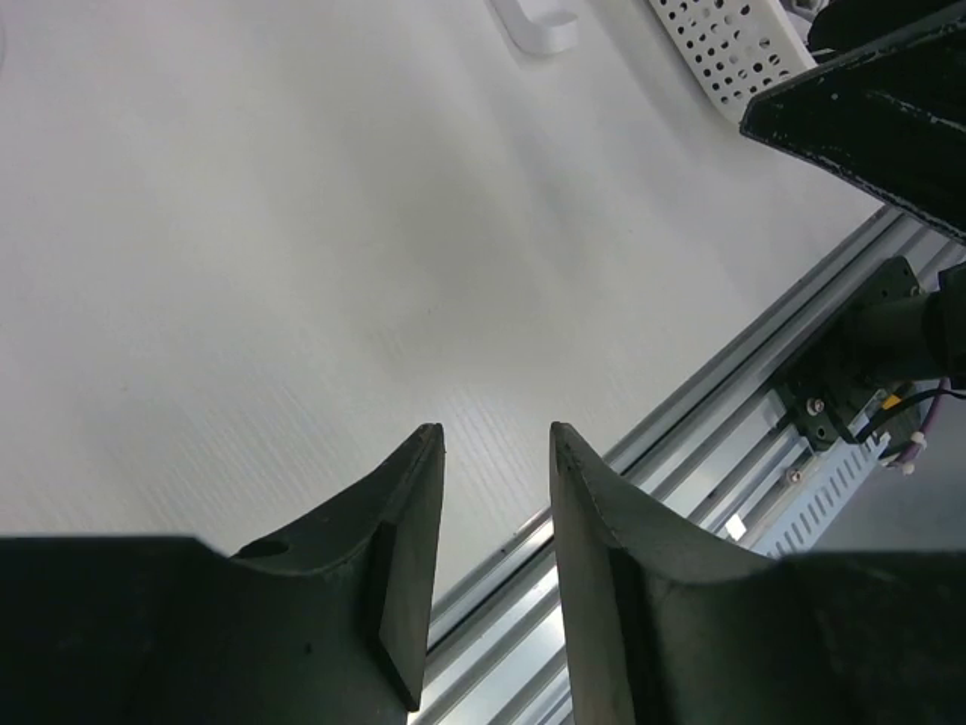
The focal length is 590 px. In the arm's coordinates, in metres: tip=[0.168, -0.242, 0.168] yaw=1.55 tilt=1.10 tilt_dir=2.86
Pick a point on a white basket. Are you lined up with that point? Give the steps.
White basket: at (740, 46)
Where the gripper would land, going straight down: (355, 450)
Offset right in the picture ≈ 0.218 m
Offset up in the picture ≈ 0.250 m
Picture right, in the arm's axes = (cos(yaw), sin(yaw)) = (cos(1.55), sin(1.55)) = (0.021, 1.000)
Picture up, in the arm's axes = (-sin(yaw), cos(yaw)) = (-1.000, 0.021)
Move = offset right · picture right + offset up · picture up = 0.218 · (0.021, 1.000) + 0.250 · (-1.000, 0.021) = (-0.245, 0.223) m
Target = tip + move = (0.168, -0.242) + (-0.245, 0.223) = (-0.077, -0.019) m
Length of the move = √((-0.245)² + 0.223²) = 0.331 m
Lined up (within 0.02 m)? 0.331 ≥ 0.02, so no
